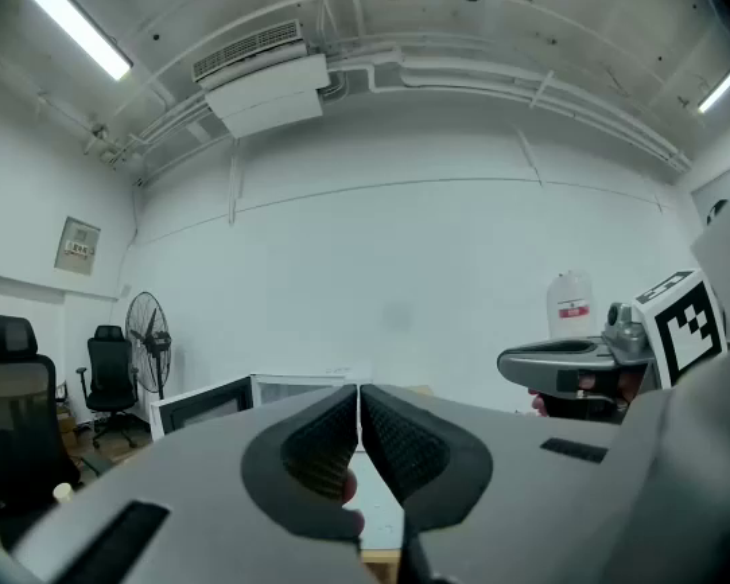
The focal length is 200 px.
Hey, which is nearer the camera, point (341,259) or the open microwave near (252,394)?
open microwave near (252,394)
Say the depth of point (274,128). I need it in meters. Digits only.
1.604
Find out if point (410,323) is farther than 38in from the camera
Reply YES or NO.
YES
